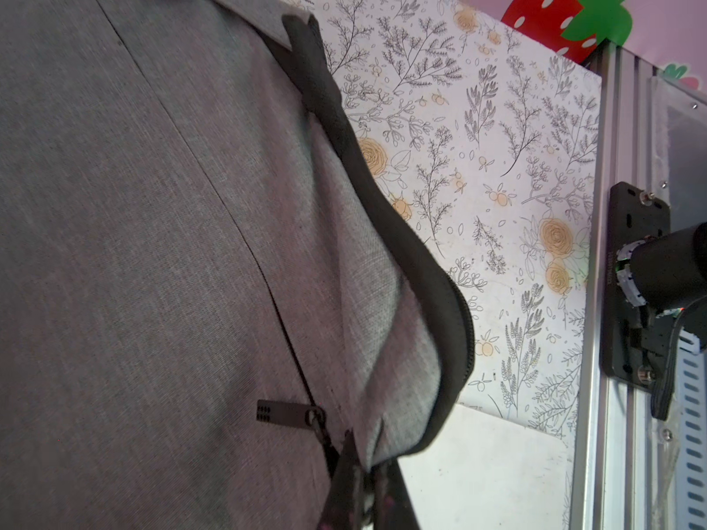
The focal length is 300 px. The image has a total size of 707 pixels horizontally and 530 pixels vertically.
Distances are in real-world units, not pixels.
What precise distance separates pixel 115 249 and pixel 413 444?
16.9cm

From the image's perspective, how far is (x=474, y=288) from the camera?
0.812 feet

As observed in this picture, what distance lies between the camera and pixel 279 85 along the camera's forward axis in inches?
7.02

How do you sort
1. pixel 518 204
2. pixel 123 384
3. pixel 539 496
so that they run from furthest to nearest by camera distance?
pixel 518 204 → pixel 539 496 → pixel 123 384

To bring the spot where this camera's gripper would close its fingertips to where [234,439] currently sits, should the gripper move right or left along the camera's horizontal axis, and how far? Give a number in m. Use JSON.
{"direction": "left", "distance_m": 0.066}

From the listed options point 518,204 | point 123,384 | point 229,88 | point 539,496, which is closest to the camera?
point 123,384

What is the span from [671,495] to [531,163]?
29.9 cm

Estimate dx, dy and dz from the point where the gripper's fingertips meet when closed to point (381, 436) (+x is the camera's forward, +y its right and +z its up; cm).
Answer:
(-1.1, 0.1, 0.6)

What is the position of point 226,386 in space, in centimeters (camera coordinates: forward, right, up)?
(15.6, -6.4, -5.8)

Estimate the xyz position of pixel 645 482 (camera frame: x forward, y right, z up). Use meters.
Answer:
(0.226, 0.243, -0.170)

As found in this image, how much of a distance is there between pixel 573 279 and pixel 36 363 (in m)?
0.375

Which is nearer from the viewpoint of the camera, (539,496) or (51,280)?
(51,280)

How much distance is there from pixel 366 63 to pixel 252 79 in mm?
152

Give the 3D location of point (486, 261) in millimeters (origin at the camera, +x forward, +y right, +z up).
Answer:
(256, 119, 3)

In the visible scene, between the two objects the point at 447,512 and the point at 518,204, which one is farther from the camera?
the point at 518,204

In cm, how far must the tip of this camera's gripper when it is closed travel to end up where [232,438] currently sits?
9.4

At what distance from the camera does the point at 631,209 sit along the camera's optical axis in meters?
0.287

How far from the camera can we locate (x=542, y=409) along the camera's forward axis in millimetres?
230

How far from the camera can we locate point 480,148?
0.288 metres

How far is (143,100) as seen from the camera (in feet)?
0.606

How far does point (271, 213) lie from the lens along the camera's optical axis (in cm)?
16.6

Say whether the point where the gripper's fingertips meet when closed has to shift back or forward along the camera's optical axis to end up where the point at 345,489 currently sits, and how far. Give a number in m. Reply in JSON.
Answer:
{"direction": "back", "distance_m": 0.026}

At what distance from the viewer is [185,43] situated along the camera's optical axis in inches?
7.48

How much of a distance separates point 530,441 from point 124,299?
285 millimetres

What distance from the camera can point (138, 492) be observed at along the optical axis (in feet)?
0.480

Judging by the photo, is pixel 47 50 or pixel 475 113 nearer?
pixel 47 50

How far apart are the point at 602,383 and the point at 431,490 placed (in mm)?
176
